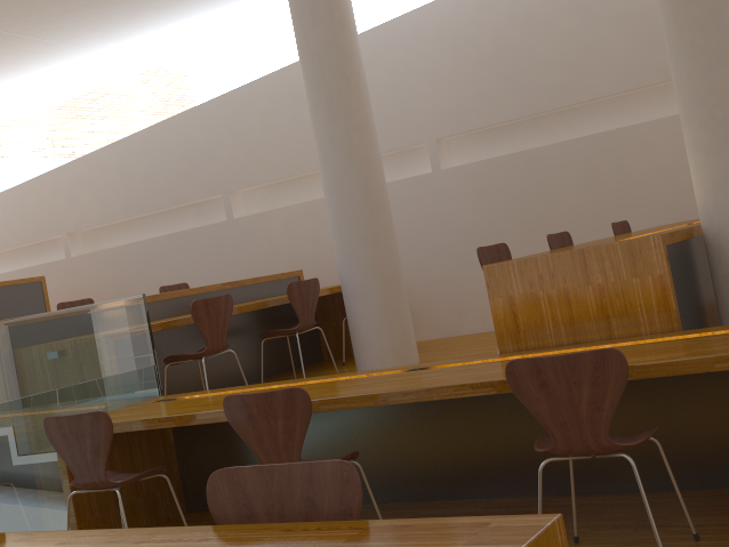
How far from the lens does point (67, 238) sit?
418 inches

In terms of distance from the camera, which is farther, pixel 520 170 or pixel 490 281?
pixel 520 170

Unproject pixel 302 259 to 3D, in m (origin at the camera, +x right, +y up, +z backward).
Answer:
(-0.57, 0.13, -9.17)

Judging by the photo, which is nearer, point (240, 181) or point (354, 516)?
point (354, 516)

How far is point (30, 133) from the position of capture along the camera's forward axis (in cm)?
1092

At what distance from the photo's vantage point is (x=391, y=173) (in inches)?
349

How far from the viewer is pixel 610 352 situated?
9.97ft

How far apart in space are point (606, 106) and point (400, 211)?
190 centimetres

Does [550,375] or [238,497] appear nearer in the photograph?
[238,497]

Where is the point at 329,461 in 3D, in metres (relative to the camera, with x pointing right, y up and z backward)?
(-0.07, -0.38, -2.03)

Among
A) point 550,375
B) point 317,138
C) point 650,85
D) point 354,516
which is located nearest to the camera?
point 354,516

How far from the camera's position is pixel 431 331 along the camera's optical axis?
338 inches

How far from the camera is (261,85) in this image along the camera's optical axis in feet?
30.2

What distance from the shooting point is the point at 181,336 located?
705 cm

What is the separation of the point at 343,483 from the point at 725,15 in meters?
3.02

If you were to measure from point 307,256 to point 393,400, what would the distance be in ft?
18.0

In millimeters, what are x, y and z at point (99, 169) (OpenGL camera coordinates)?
(-2712, 1066, -10299)

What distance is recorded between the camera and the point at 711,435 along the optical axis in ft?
12.7

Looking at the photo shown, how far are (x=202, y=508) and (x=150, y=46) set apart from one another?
19.6 ft

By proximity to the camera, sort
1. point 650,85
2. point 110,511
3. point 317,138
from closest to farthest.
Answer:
point 110,511 < point 317,138 < point 650,85

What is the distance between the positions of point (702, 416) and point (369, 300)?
3.07 metres

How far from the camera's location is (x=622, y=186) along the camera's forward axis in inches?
302

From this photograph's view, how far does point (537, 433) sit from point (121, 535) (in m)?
2.43
